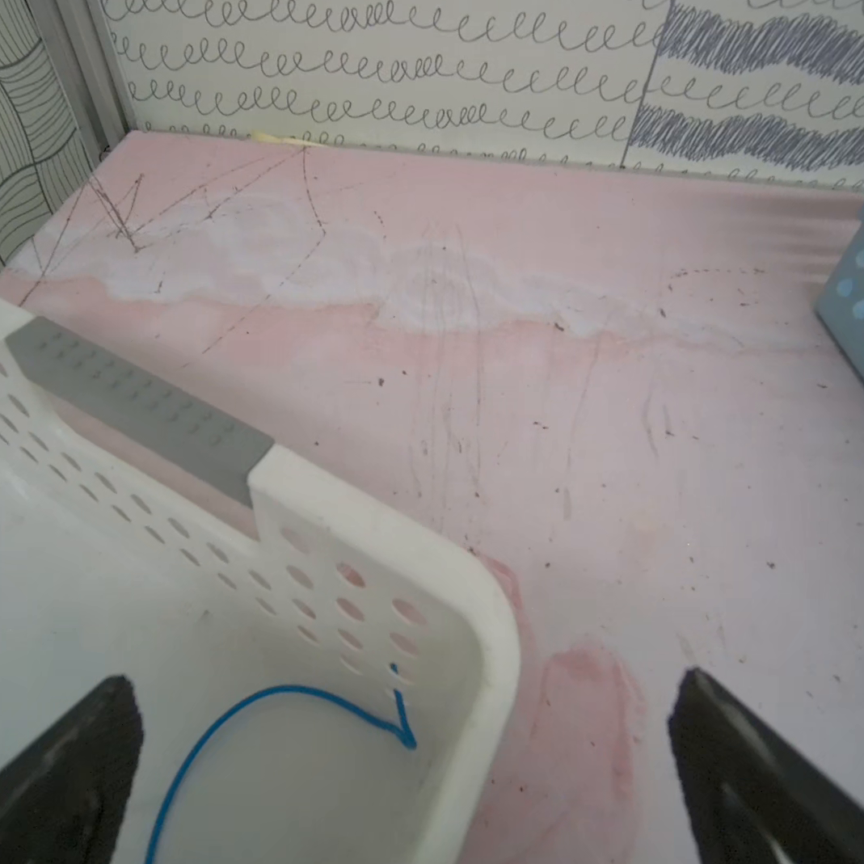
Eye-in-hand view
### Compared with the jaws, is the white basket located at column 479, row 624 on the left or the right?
Right.

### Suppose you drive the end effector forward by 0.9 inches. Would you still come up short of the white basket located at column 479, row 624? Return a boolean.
False

